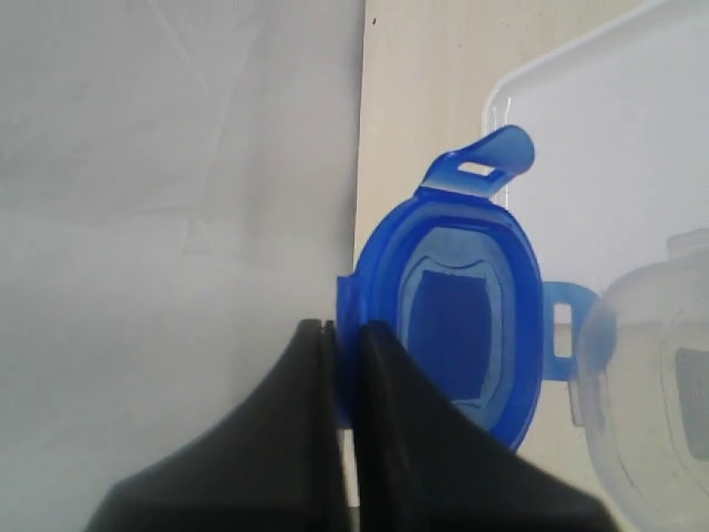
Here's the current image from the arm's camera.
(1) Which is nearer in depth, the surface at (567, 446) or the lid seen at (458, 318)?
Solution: The lid seen at (458, 318).
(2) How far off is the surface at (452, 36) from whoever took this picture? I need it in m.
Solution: 0.500 meters.
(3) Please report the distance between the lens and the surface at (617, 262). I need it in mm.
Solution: 334 millimeters.
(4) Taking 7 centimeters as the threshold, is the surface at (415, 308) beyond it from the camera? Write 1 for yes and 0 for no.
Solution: 1
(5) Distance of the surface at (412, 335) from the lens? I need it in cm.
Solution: 15.8 centimeters.
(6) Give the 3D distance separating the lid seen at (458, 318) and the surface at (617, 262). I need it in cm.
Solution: 21.1 centimeters.
